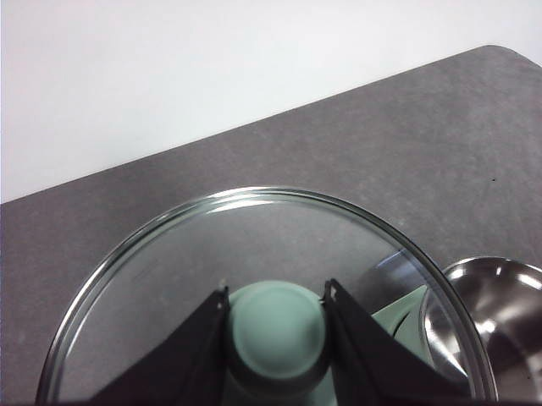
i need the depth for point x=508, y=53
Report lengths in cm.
83.6 cm.

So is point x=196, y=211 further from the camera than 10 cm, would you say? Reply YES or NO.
YES.

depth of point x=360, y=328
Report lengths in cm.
9.0 cm.

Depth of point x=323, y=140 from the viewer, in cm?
62.6 cm.

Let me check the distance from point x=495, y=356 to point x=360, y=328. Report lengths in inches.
14.4 in.

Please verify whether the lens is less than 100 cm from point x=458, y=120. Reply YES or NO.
YES.

